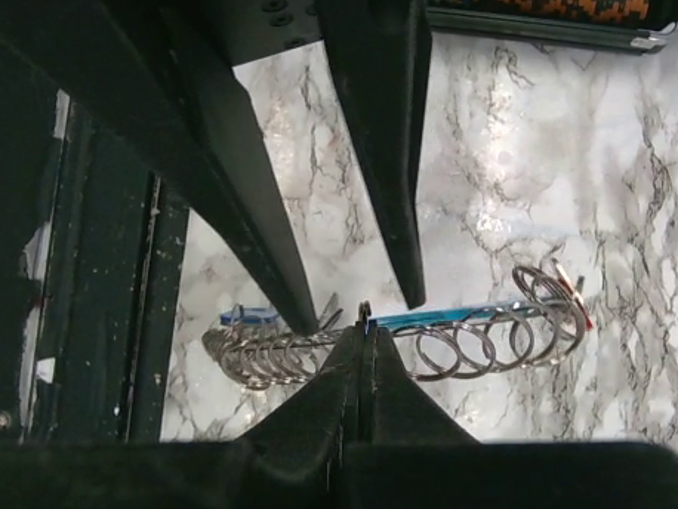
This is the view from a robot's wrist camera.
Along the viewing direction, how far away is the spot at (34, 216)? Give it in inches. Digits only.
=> 16.1
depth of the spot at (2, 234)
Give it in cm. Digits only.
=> 41.0
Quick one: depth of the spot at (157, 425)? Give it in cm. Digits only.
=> 39.3
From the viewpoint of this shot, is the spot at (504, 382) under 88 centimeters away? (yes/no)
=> Yes
